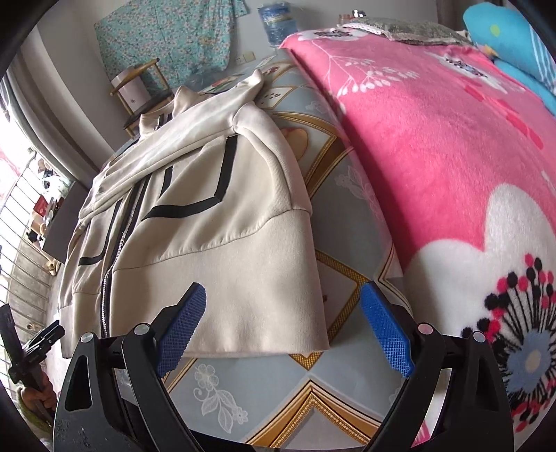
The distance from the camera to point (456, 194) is five inches.
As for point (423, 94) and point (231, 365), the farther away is point (423, 94).
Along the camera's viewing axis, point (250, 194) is seven inches out.
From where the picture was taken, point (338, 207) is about seven inches away.
